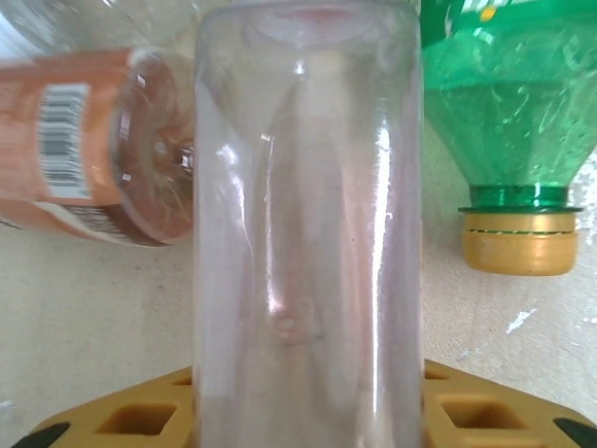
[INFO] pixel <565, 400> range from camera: 12.1 cm.
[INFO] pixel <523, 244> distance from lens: 10.5 cm.
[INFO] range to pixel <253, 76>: 6.6 cm.
